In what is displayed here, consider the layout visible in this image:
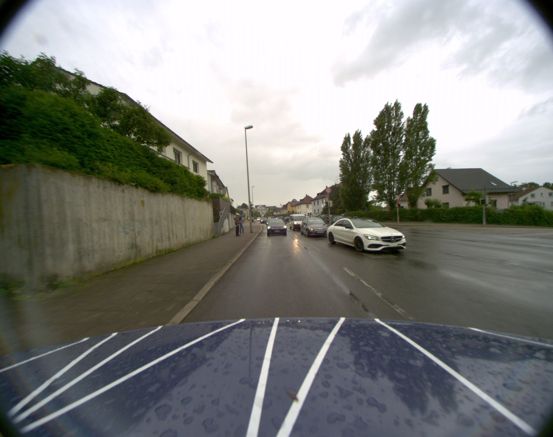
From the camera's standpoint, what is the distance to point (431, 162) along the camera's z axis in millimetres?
23935

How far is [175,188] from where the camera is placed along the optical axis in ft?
33.8

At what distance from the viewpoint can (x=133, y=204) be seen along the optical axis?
659 cm

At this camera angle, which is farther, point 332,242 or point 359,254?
point 332,242

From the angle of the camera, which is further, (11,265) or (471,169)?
(471,169)

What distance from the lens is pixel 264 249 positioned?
407 inches

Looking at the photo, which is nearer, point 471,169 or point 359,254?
point 359,254

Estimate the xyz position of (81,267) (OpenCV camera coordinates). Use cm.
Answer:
(-482, 115, 479)

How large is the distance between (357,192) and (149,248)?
31800 mm

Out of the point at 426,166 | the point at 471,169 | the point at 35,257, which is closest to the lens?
the point at 35,257

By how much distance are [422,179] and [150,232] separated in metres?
28.5

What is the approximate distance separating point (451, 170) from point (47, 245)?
1802 inches

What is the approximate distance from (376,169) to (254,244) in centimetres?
2434

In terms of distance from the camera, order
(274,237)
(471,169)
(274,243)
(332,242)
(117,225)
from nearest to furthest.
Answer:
(117,225) → (332,242) → (274,243) → (274,237) → (471,169)

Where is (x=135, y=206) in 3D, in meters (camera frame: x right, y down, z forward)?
(-4.92, -0.48, 6.73)

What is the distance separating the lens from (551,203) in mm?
59040

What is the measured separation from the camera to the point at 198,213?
12.1 meters

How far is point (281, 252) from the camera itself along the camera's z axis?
361 inches

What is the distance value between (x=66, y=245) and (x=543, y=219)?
130 ft

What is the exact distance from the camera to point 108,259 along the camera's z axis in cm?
553

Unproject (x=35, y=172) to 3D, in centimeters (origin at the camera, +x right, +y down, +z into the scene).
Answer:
(-499, -100, 400)

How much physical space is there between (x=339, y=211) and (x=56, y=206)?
38199 mm

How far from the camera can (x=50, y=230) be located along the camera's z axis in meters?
4.17
